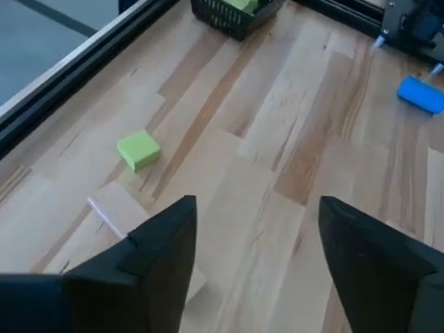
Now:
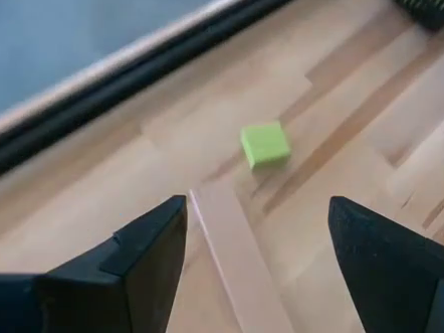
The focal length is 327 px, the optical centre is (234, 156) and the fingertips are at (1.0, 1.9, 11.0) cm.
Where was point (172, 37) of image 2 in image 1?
[40, 89]
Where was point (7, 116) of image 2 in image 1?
out of view
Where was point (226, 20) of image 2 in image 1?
[82, 66]
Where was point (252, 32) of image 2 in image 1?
[106, 71]
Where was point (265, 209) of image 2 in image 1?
[154, 196]
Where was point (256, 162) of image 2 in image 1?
[135, 163]
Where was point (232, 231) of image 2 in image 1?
[132, 218]
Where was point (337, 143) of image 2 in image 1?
[195, 133]
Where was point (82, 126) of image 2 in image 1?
out of view
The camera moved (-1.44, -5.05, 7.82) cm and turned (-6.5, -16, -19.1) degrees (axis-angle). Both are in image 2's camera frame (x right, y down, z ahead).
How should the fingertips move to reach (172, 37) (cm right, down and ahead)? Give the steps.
Same point in image 1: (40, 89)
Lens distortion: small
Without the rotation = (40, 89) rotated by (6.5, 16, 19.1) degrees = (177, 17)
Shift in y = 17 − 37 = -20 px
Pixels from centre = 17 − 156 = -139 px
Depth = (focal length × move down − pixels from centre × move ahead) / shift = (327 × (-5.05) − (-139) × 7.82) / (-20) = (-1651.35 − (-1086.98)) / (-20) = -564.37 / (-20) = 28.2 cm
Right of the camera = (x − centre x) × depth / focal length = (172 − 234) × 28.2 / 327 = -5.3 cm
Down from the camera = (y − centre y) × depth / focal length = (37 − 156) × 28.2 / 327 = -10.3 cm
From the fingertips = (right, down, depth) − fingertips = (-5.3, -10.3, 28.2) − (1.0, 1.9, 11.0) = (-6.3, -12.2, 17.2) cm
Between the fingers? no
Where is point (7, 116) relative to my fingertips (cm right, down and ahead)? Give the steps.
Same point in image 1: out of view, so can't triangulate
Estimated depth ≈ 23.5 cm
Right of the camera ≈ -16.6 cm
Down from the camera ≈ -2.9 cm
From the fingertips = (right, down, depth) − fingertips = (-16.6, -2.9, 23.5) − (1.0, 1.9, 11.0) = (-17.6, -4.8, 12.5) cm
Between the fingers? no
